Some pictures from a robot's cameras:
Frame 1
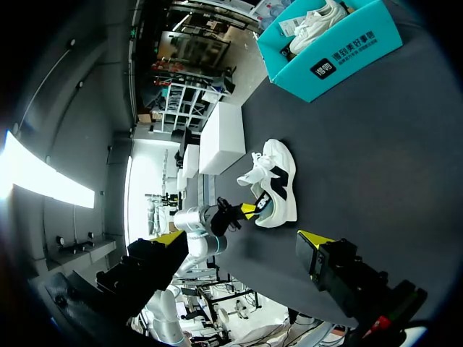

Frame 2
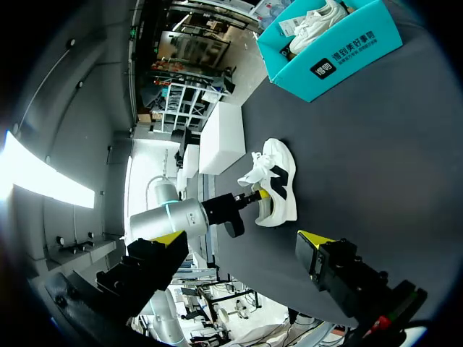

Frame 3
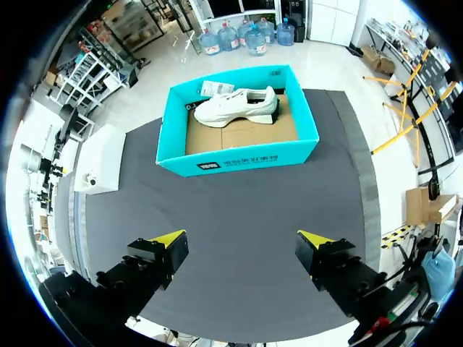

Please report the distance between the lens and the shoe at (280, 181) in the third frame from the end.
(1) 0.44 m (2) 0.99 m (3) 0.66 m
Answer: 1
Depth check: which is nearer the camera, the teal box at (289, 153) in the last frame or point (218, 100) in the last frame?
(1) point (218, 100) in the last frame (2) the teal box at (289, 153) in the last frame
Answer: 2
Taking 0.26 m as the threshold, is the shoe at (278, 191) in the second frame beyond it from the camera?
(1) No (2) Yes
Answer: 2
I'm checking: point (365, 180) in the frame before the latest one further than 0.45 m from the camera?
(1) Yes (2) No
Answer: 2
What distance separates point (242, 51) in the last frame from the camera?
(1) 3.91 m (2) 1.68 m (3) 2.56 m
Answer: 2
